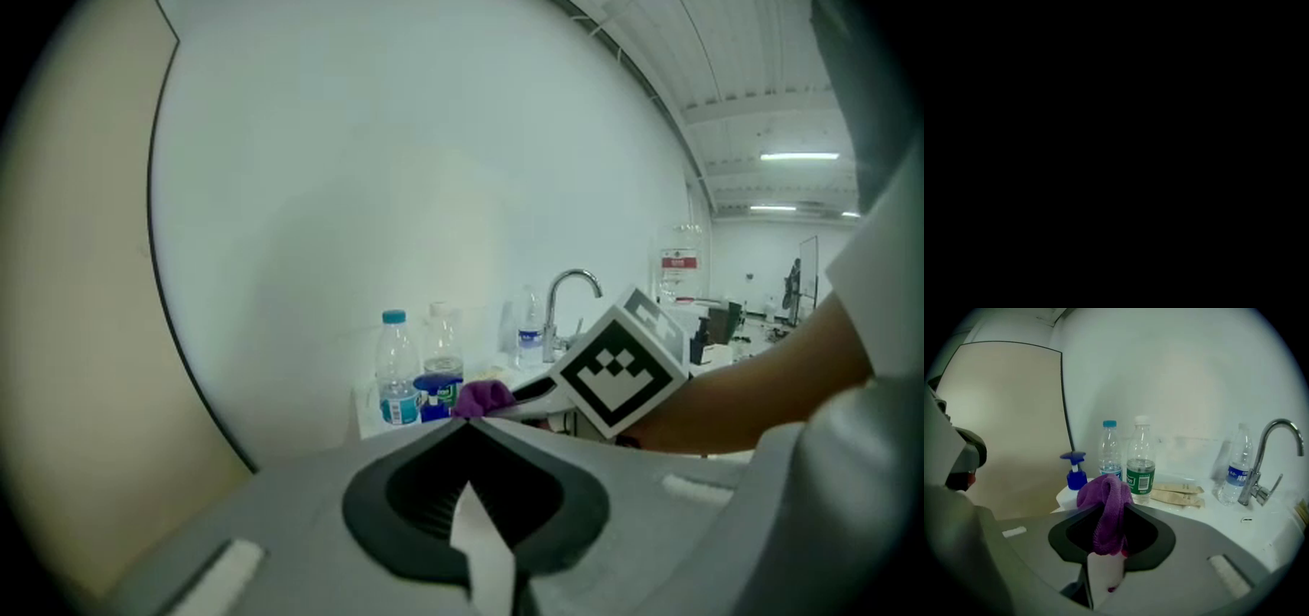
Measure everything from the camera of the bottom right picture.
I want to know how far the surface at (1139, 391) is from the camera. 28.2 cm from the camera.
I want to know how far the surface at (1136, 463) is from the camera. 18.4 cm from the camera.
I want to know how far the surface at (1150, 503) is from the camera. 23.8 cm from the camera.
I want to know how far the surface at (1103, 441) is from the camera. 21.3 cm from the camera.
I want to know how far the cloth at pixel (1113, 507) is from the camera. 8.2 cm from the camera.
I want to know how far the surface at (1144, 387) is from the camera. 26.7 cm from the camera.
